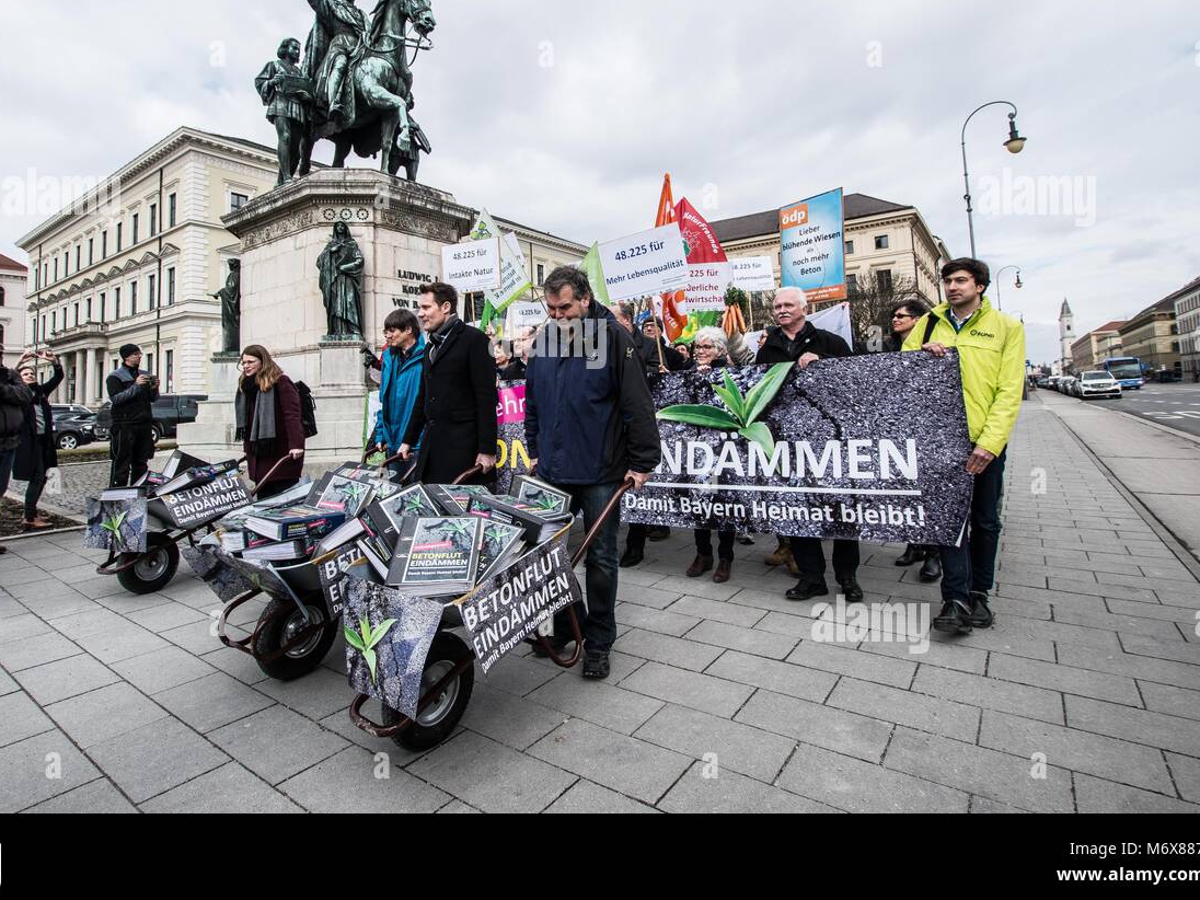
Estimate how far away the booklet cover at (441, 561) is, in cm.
236.5
